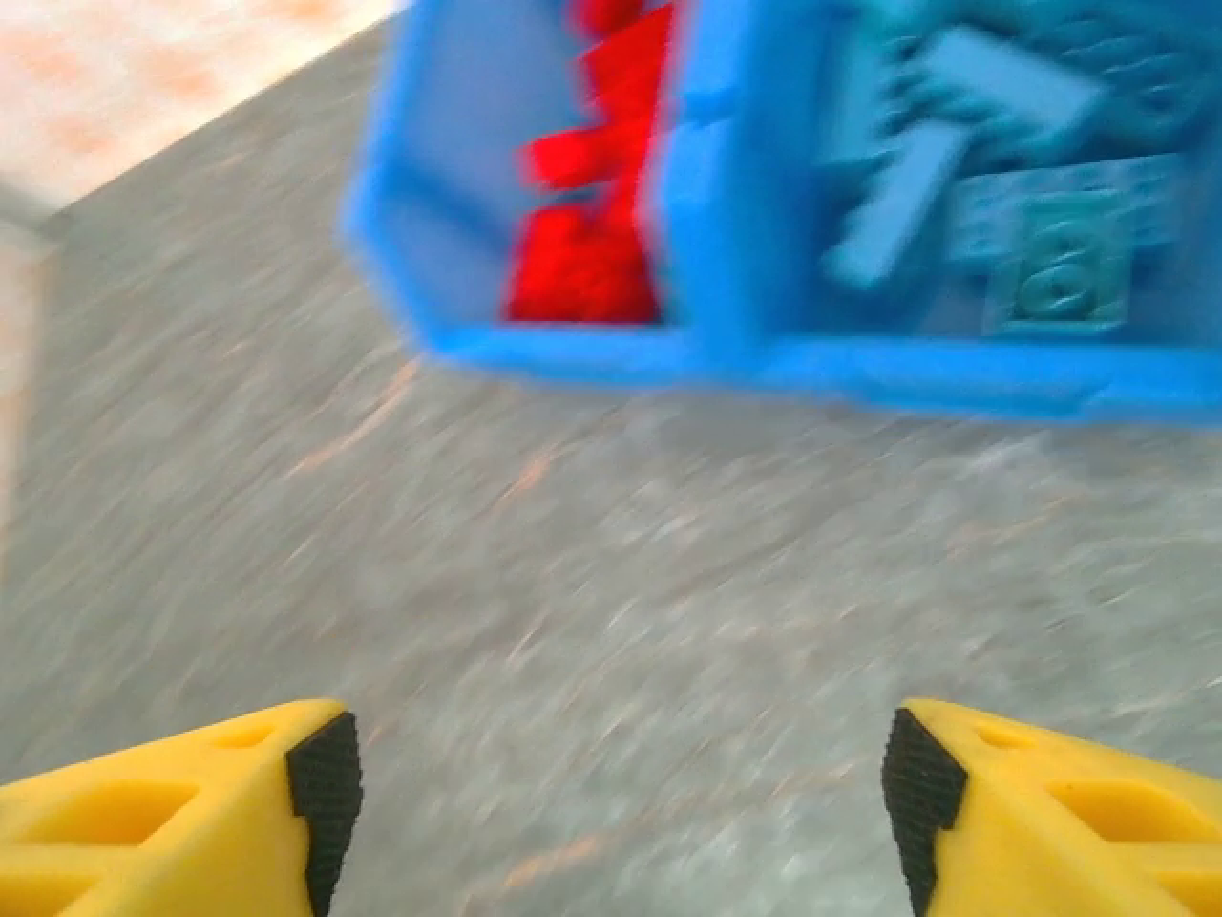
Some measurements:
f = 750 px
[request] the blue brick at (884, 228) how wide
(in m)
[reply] 0.025
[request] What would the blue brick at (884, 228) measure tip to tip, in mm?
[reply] 67
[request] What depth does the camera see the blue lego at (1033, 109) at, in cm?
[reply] 25.5
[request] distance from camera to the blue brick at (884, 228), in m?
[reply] 0.270
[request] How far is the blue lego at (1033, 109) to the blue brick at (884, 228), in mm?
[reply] 61
